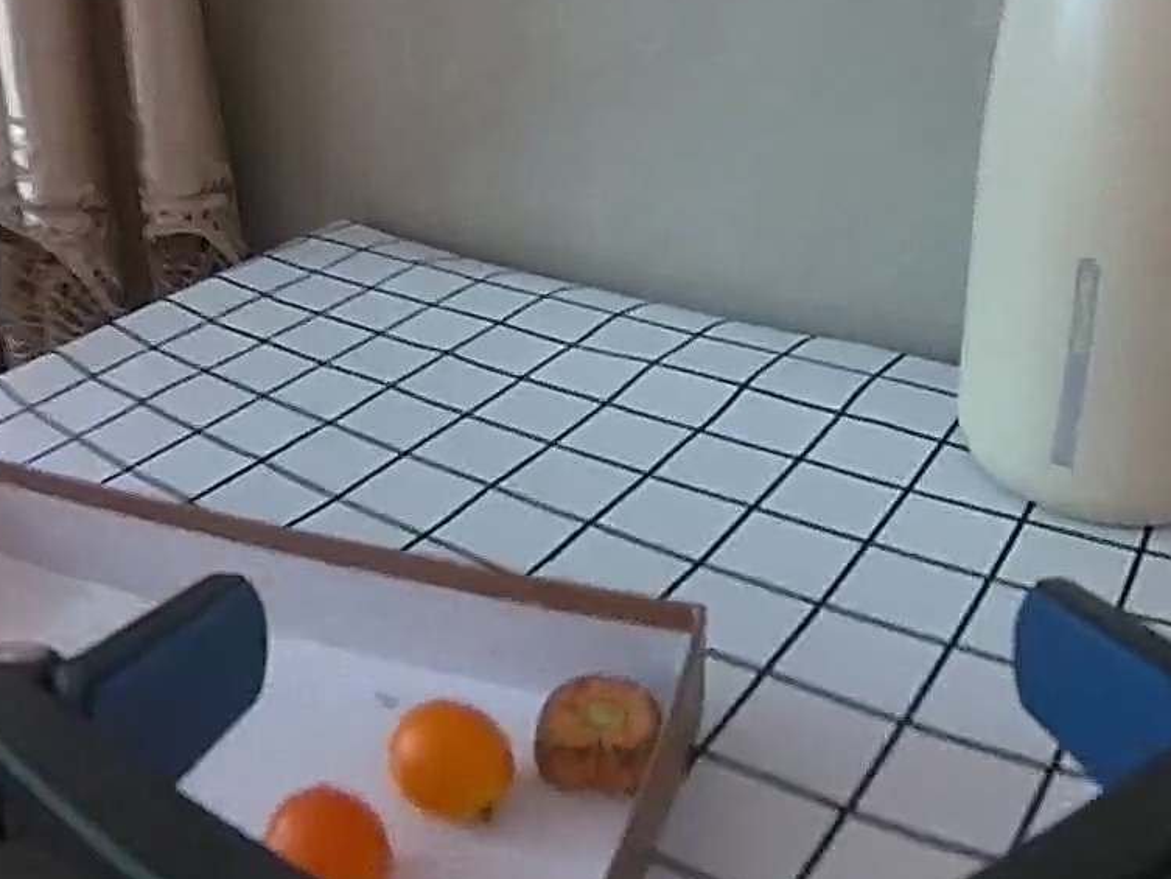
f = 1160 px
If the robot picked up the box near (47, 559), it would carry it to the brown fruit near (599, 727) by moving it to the right in the frame.
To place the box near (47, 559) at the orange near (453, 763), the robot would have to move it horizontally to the right in the image.
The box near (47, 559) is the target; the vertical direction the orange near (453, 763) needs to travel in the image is up.
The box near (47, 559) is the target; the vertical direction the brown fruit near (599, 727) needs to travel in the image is up.
